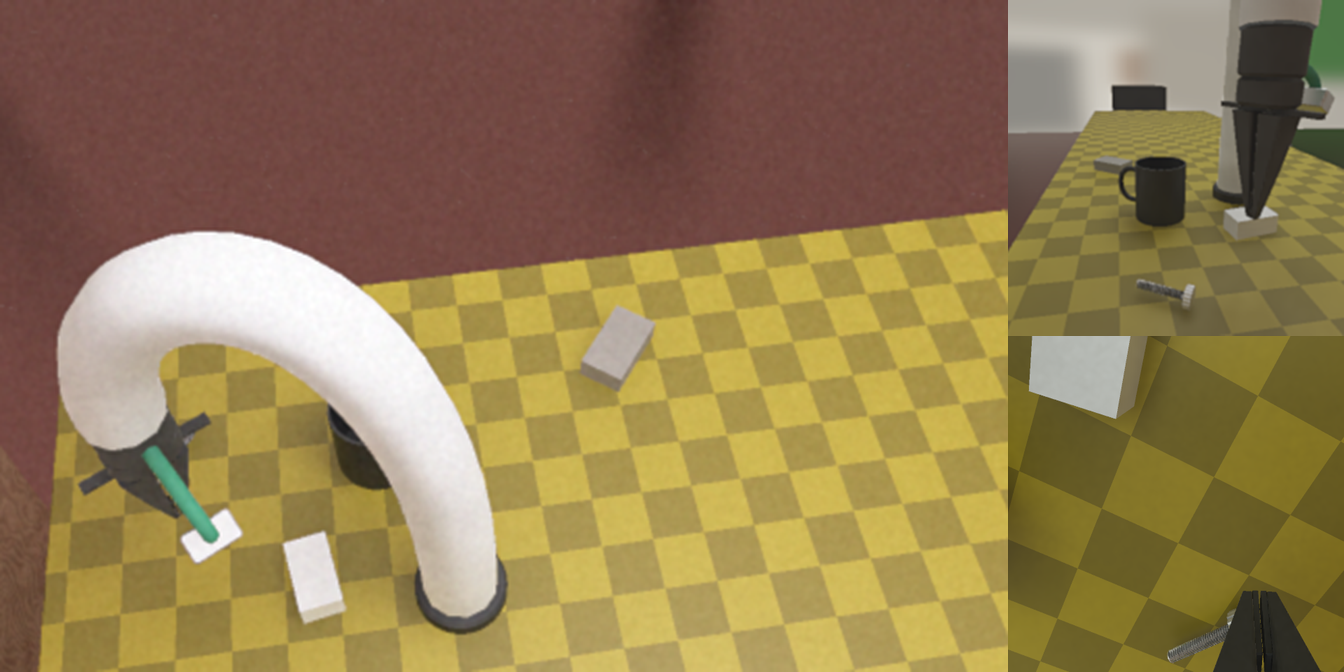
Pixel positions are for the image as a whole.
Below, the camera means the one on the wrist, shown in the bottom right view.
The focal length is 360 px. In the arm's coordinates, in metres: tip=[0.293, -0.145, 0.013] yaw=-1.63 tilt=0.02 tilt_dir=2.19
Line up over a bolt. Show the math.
Bolt: at (1201, 642)
Going straight down, the gripper lands at: (1254, 507)
Offset right in the picture ≈ -0.033 m
Offset up in the picture ≈ -0.099 m
Picture right, in the arm's axes = (cos(yaw), sin(yaw)) = (cos(-1.63), sin(-1.63)) = (-0.059, -0.998)
Picture up, in the arm's axes = (-sin(yaw), cos(yaw)) = (0.998, -0.059)
Move = offset right × picture right + offset up × picture up = -0.033 × (-0.059, -0.998) + (-0.099) × (0.998, -0.059) = (-0.097, 0.039) m
Goal = tip + move = (0.293, -0.145) + (-0.097, 0.039) = (0.196, -0.106) m
Length of the move = √((-0.097)² + 0.039²) = 0.105 m
Lined up before the move (within 0.02 m)? 0.105 ≥ 0.02, so no
